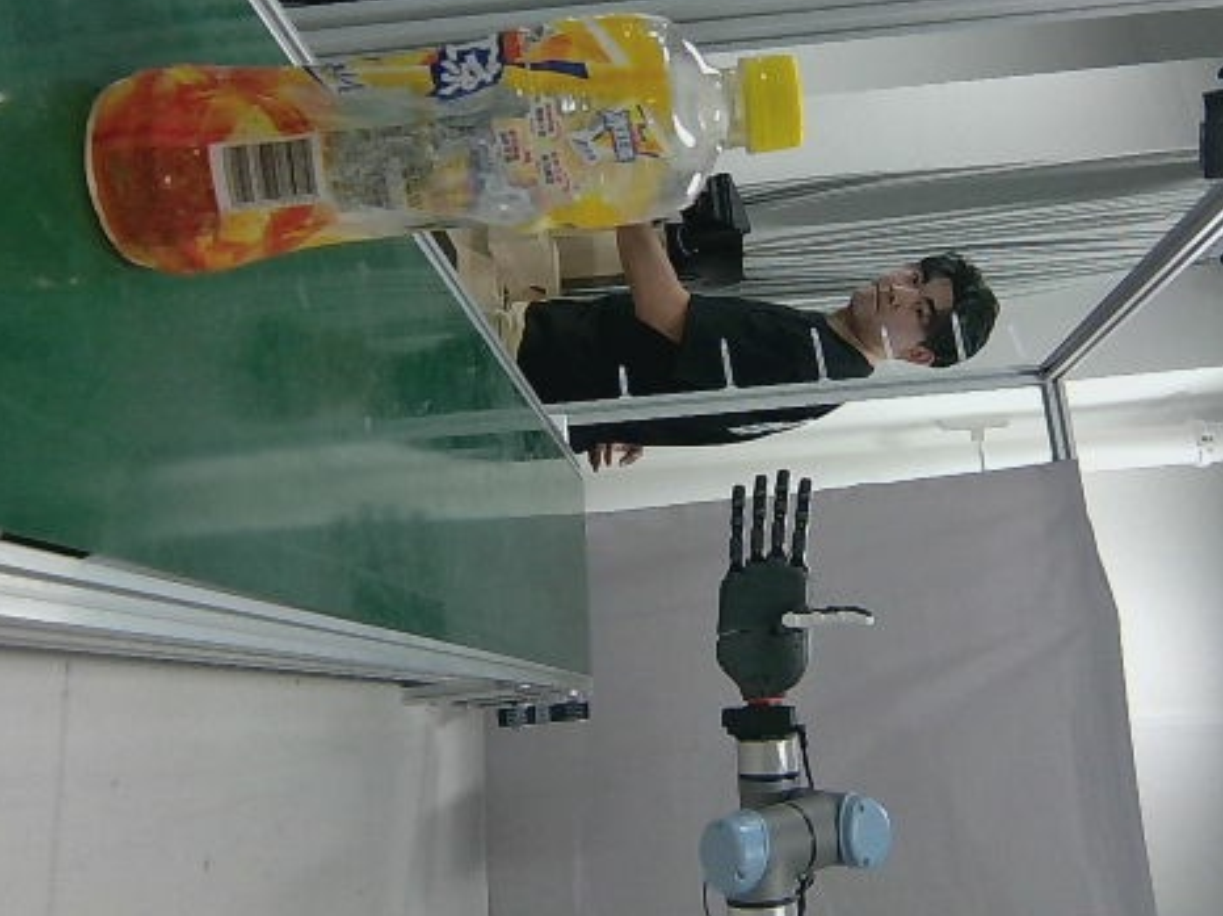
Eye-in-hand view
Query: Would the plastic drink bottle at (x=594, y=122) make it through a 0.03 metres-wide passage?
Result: no
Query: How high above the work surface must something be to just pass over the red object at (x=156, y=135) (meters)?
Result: about 0.064 metres
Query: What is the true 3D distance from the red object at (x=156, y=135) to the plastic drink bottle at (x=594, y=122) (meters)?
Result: about 0.132 metres
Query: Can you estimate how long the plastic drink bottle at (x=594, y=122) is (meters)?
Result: about 0.220 metres
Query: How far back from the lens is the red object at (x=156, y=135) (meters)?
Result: about 0.365 metres
